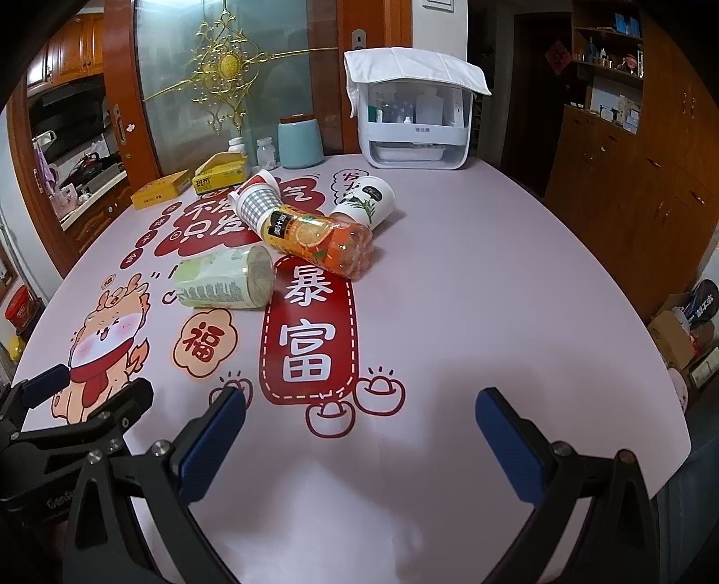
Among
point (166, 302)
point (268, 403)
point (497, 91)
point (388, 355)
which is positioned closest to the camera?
point (268, 403)

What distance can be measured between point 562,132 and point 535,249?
2.00 meters

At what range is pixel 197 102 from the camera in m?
0.53

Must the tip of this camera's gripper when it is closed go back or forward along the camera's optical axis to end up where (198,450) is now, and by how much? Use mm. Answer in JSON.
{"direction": "back", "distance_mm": 64}

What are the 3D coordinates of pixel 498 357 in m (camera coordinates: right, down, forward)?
(0.134, 0.047, 0.241)

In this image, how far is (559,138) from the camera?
136.5cm

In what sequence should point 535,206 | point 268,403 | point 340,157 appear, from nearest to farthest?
1. point 268,403
2. point 535,206
3. point 340,157

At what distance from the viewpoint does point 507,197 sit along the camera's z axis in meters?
0.50

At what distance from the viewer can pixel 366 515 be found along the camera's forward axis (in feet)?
0.51

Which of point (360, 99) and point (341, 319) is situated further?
point (360, 99)

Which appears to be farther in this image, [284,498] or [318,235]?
[318,235]

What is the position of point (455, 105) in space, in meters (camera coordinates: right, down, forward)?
(0.212, -0.457, 0.464)

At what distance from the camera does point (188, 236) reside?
421 mm

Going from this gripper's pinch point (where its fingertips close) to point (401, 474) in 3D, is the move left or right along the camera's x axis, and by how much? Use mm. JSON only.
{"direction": "right", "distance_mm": 29}

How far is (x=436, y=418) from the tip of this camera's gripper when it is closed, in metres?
0.11

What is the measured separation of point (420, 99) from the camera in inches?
19.10

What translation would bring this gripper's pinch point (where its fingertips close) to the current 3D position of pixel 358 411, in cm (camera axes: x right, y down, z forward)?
(-0.3, 4.6, 8.3)

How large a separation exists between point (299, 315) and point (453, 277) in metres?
0.19

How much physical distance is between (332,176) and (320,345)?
1.477ft

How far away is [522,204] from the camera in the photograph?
0.48 meters

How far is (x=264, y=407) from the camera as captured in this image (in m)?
0.21

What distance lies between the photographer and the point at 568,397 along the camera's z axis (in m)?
0.20

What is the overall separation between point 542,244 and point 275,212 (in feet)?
1.36

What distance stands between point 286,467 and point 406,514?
0.10 metres

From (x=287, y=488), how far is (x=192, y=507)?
8.8cm

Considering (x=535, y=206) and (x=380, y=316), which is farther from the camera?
(x=535, y=206)

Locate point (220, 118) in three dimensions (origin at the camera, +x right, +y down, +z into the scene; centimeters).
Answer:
(-41.4, -56.3, 58.5)
